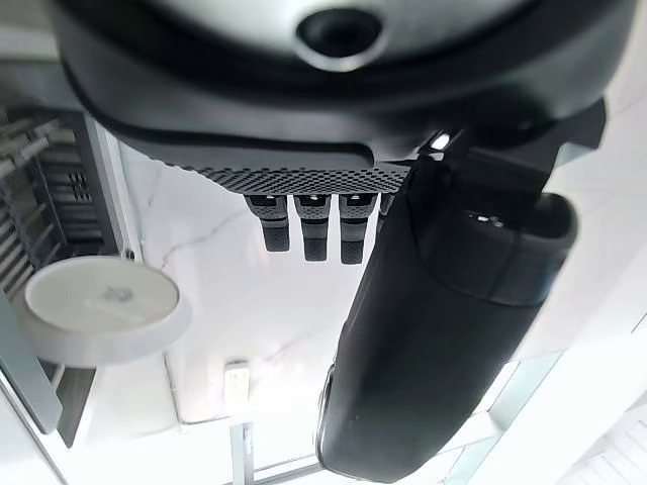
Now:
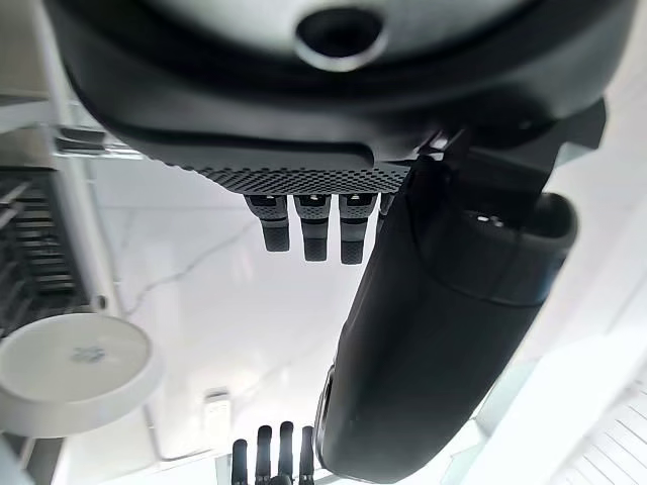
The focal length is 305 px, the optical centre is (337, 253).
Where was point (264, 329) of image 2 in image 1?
[283, 300]
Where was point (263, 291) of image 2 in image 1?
[284, 260]
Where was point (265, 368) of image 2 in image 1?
[283, 339]
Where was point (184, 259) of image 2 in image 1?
[208, 222]
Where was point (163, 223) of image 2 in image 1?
[188, 183]
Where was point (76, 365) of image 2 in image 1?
[106, 303]
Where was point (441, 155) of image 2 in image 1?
on the gripper
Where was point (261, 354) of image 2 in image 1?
[279, 325]
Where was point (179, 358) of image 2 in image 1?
[201, 323]
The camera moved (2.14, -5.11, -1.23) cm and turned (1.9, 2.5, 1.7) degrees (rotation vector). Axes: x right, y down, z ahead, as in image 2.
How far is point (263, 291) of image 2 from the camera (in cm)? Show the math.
In image 1: (284, 260)
Lens distortion: small
Without the rotation = (284, 260) rotated by (-1.9, -2.5, -1.7) degrees = (270, 272)
Disparity in y = 272 - 291 = -19 px
Pixels from centre = 272 - 253 = 19 px
Depth = (focal length × move down - pixels from centre × move ahead) / disparity = (305 × (-5.11) - 19 × (-1.23)) / (-19) = (-1558.55 - (-23.37)) / (-19) = -1535.18 / (-19) = 80.8 cm
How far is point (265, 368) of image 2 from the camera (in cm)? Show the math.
In image 1: (283, 339)
Lens distortion: small
Without the rotation = (283, 339) rotated by (-1.9, -2.5, -1.7) degrees = (271, 353)
Disparity in y = 353 - 368 = -15 px
Pixels from centre = 353 - 253 = 100 px
Depth = (focal length × move down - pixels from centre × move ahead) / disparity = (305 × (-5.11) - 100 × (-1.23)) / (-15) = (-1558.55 - (-123)) / (-15) = -1435.55 / (-15) = 95.7 cm
